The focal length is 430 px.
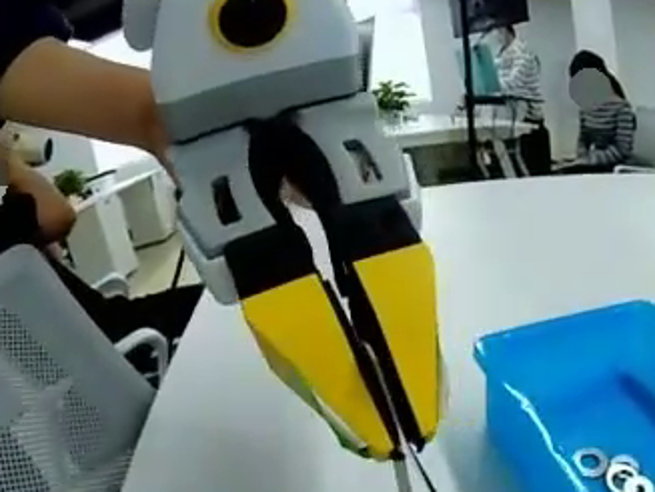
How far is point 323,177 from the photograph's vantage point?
13.7 cm

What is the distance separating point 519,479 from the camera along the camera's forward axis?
158 mm

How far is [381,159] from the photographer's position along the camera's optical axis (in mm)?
137

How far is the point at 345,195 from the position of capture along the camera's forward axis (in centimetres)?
12.7

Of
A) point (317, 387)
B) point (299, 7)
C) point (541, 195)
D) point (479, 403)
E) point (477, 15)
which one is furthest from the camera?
point (477, 15)

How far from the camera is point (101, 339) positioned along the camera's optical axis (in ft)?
0.934

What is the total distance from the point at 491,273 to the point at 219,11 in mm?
343

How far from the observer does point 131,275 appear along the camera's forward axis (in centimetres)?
325.1

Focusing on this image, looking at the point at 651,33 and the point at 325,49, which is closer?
the point at 325,49

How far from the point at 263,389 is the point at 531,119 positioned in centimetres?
243.2

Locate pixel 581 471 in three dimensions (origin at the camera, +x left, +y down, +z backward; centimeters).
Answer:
(-11.8, 10.2, -15.1)

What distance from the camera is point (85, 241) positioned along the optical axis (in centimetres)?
295.3

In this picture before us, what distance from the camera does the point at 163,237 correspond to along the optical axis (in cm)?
401.2

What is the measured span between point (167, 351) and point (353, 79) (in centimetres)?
70.6

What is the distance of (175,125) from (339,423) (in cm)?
12.0

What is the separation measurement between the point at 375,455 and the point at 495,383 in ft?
0.370

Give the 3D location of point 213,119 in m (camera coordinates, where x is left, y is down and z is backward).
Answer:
(0.043, -0.048, -0.149)

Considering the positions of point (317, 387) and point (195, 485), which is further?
point (195, 485)

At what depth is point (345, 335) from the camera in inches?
3.70

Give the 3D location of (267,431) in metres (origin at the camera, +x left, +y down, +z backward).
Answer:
(0.039, 0.108, -0.234)

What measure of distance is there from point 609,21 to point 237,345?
4494 mm

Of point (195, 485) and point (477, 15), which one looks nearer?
point (195, 485)

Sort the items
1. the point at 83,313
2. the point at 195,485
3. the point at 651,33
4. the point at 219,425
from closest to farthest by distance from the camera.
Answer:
the point at 195,485
the point at 219,425
the point at 83,313
the point at 651,33
